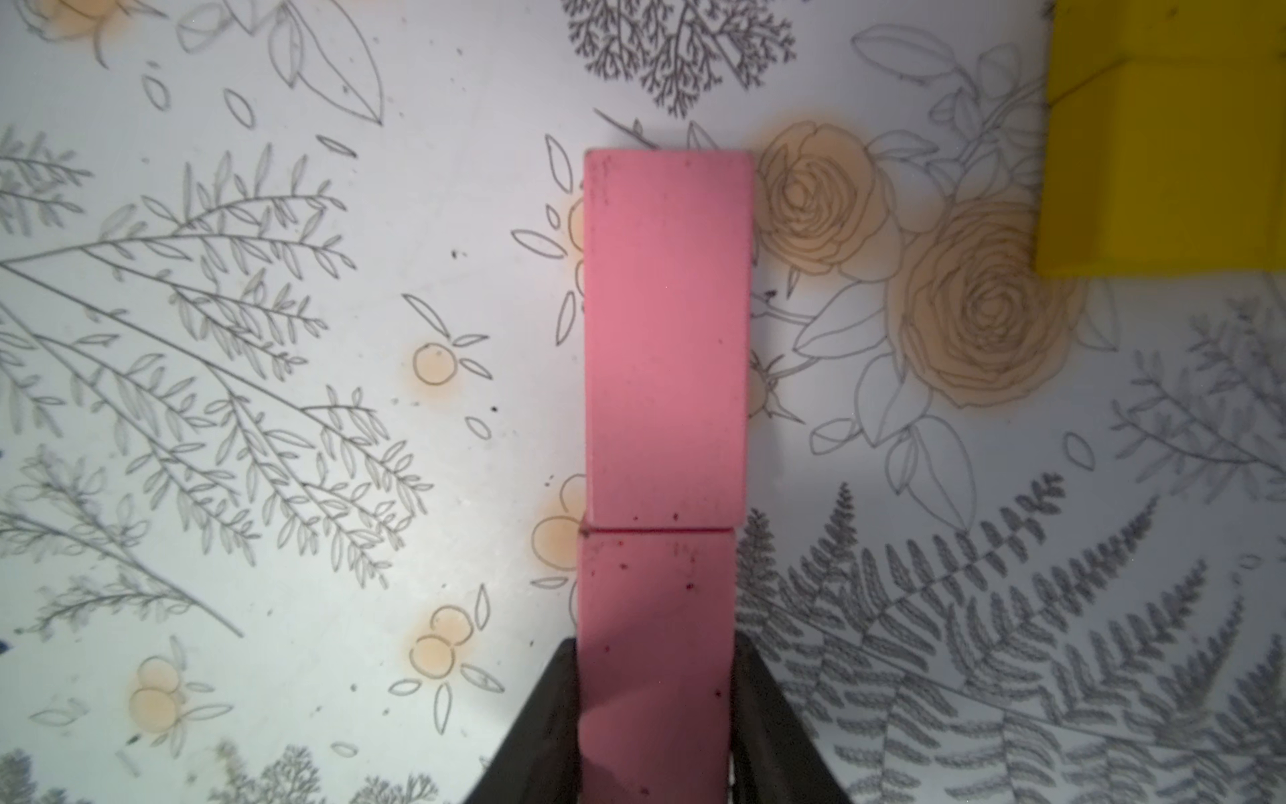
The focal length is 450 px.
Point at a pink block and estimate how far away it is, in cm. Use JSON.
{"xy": [663, 495], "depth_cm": 8.0}
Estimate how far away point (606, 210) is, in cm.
7.6
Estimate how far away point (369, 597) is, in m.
0.097
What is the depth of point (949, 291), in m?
0.093
